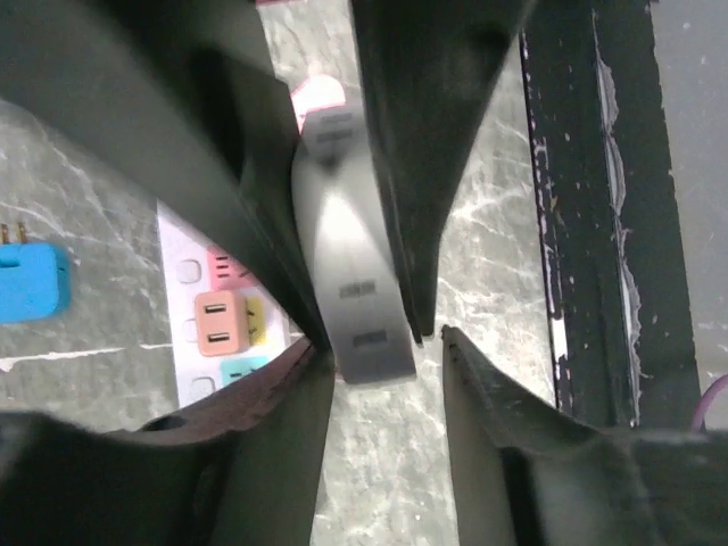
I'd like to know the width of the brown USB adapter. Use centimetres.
My estimate is 3.1 cm.

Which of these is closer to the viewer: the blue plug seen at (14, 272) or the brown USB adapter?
That would be the brown USB adapter.

